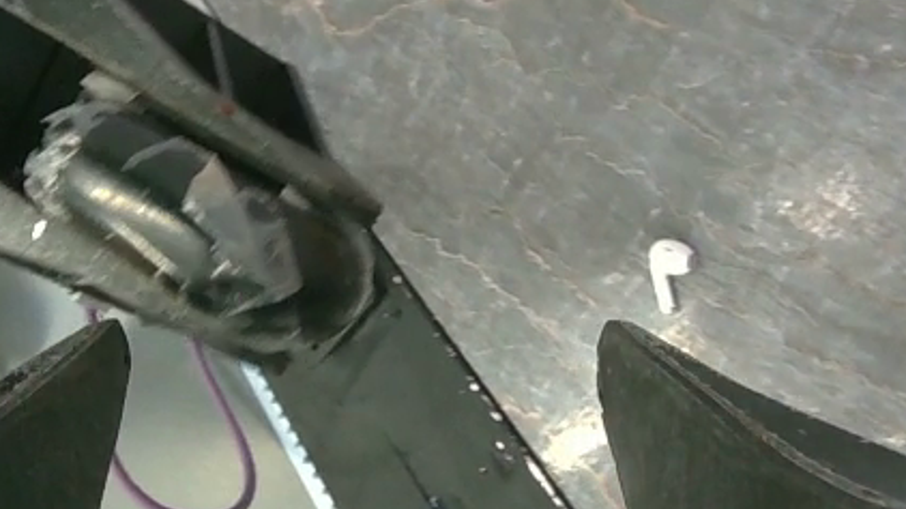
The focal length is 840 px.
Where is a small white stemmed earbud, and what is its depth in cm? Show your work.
Position in the image: (668, 256)
Endpoints: (671, 239), (671, 312)
Apparent span = 312 - 239 = 73 px
Actual span ≈ 3.2 cm
Distance = focal length × actual span / apparent span = 840 × 3.2 / 73 = 36.8 cm
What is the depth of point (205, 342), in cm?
15.1
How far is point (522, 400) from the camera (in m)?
0.408
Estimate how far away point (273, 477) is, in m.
0.504
